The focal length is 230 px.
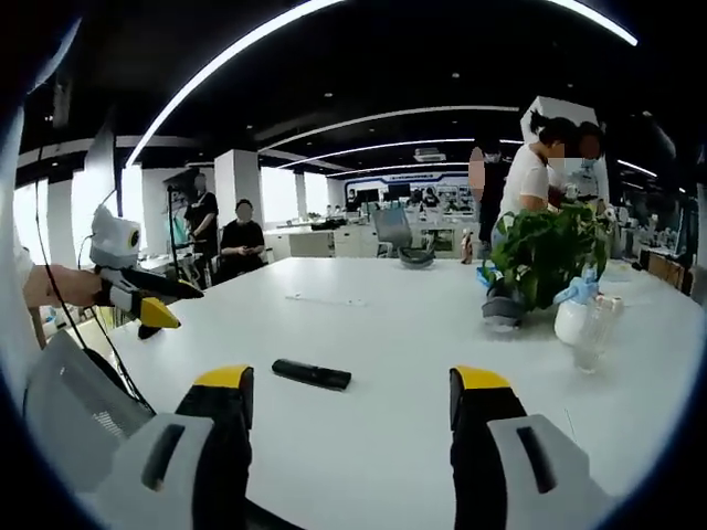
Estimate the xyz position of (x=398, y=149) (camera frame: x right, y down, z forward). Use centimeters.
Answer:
(120.4, -300.5, 544.6)

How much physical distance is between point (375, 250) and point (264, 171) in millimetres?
4137

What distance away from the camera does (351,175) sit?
5886 millimetres

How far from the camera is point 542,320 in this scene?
0.433 m

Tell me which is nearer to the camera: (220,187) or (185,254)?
(185,254)

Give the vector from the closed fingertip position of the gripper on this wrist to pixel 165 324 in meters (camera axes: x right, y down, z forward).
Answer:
(-0.198, 0.004, 0.044)

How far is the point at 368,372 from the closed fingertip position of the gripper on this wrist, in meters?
0.293

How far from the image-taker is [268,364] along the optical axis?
16.42 inches

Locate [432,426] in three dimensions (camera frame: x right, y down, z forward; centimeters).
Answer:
(11.0, 22.0, 24.7)

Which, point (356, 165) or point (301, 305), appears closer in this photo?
point (301, 305)

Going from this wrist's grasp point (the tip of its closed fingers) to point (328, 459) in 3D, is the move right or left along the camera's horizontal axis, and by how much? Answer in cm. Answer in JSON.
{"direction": "left", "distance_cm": 4.0}

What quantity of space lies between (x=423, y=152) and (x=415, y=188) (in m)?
1.059

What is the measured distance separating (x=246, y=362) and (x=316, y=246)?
326.3 centimetres

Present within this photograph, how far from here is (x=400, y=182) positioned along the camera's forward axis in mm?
5676

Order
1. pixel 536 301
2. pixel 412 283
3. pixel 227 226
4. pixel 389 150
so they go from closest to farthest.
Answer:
pixel 536 301 → pixel 412 283 → pixel 227 226 → pixel 389 150

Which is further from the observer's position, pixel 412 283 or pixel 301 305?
pixel 412 283

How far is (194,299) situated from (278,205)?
5370 millimetres

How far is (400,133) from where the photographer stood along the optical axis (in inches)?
181.29

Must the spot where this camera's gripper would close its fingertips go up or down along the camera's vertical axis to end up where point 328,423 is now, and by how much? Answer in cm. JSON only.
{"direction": "down", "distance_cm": 17.0}

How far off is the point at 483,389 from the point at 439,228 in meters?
3.201

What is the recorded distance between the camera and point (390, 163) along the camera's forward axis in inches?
224.95

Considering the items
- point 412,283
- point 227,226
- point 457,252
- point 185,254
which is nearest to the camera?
point 412,283

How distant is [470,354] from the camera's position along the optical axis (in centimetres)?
38.8

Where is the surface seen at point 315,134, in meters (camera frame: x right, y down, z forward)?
(-0.821, -2.953, 4.614)

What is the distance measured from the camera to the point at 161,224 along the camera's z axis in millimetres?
3641

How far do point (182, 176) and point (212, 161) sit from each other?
148.03 inches

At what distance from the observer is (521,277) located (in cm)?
44.9
